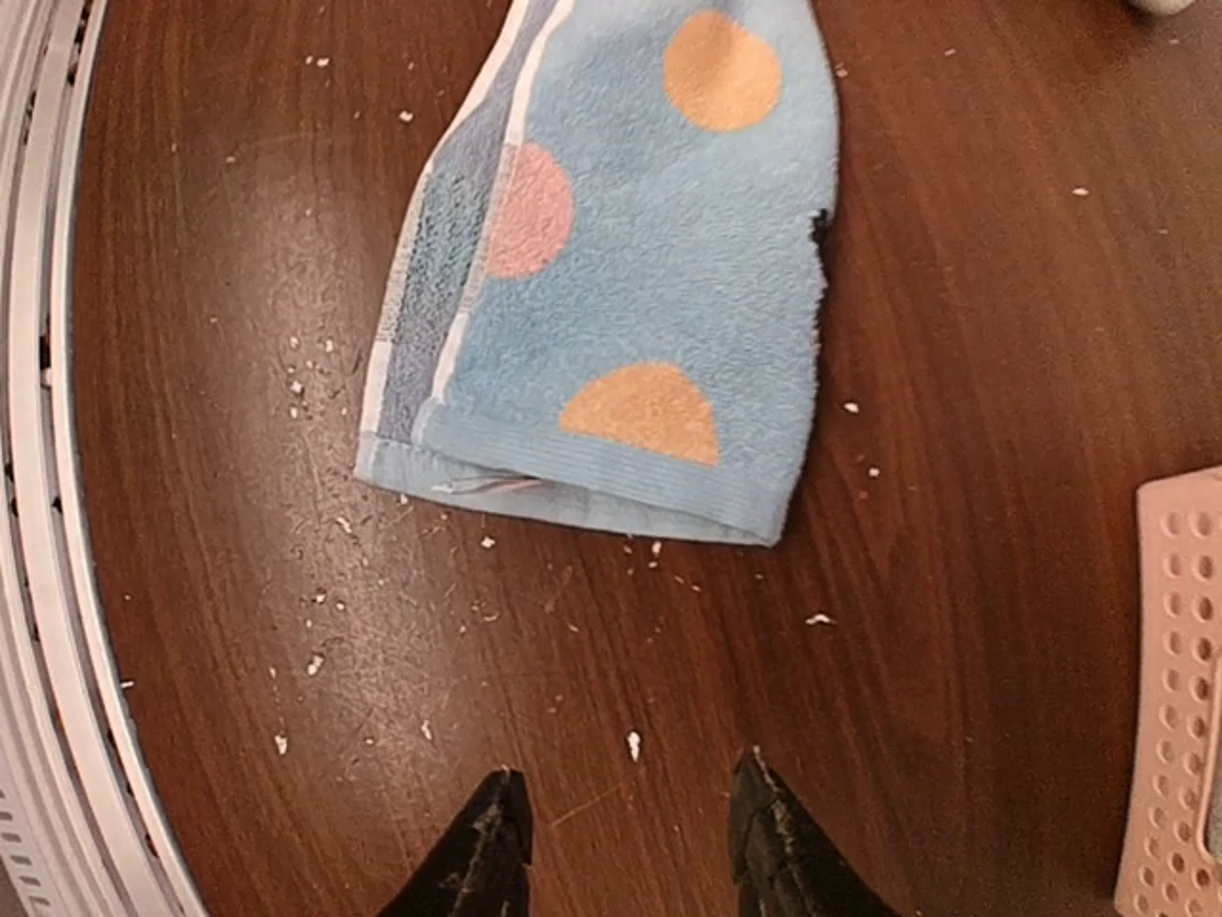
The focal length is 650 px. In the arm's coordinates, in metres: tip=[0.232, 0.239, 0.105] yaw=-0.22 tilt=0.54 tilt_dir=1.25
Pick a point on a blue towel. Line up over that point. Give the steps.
Blue towel: at (592, 362)
Going straight down, the gripper lands at: (612, 677)
Gap right in the picture ≈ -0.004 m
Gap up in the picture ≈ 0.090 m
Picture right, in the arm's axes = (cos(yaw), sin(yaw)) = (cos(-0.22), sin(-0.22)) = (0.976, -0.218)
Picture up, in the arm's axes = (-sin(yaw), cos(yaw)) = (0.218, 0.976)
Move = gap right × picture right + gap up × picture up = -0.004 × (0.976, -0.218) + 0.090 × (0.218, 0.976) = (0.016, 0.089) m
Target = tip + move = (0.232, 0.239) + (0.016, 0.089) = (0.248, 0.328) m
Length of the move = √(0.016² + 0.089²) = 0.090 m
Lined up already (within 0.02 m)? 0.090 ≥ 0.02, so no
